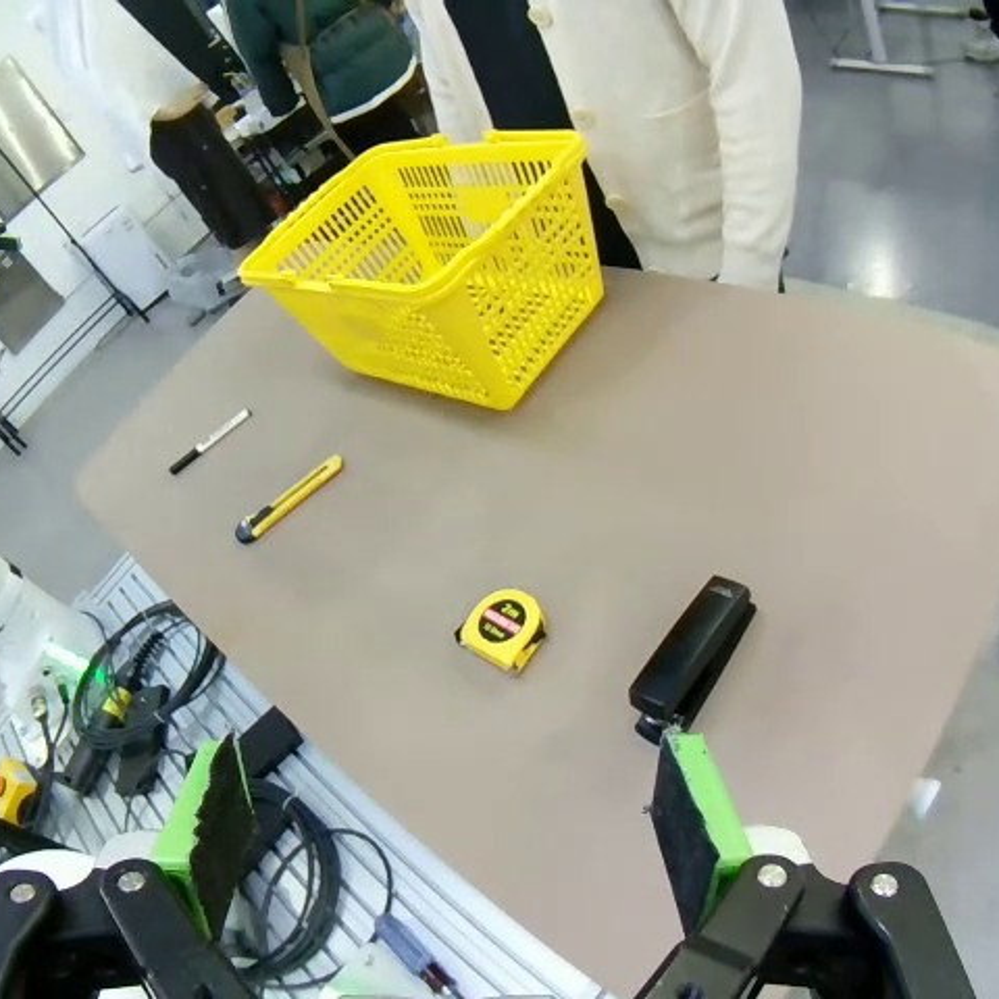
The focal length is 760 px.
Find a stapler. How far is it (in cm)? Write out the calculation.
Position in the image: (692, 648)
Edges: (641, 734), (740, 585)
Span in the image = √((740 − 641)² + (734 − 585)²) = 179 px
True span ≈ 12.0 cm
Depth = focal length × true span / span in the image = 760 × 12.0 / 179 = 50.9 cm
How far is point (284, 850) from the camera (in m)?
0.72
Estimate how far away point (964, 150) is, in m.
1.97
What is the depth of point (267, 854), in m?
0.73
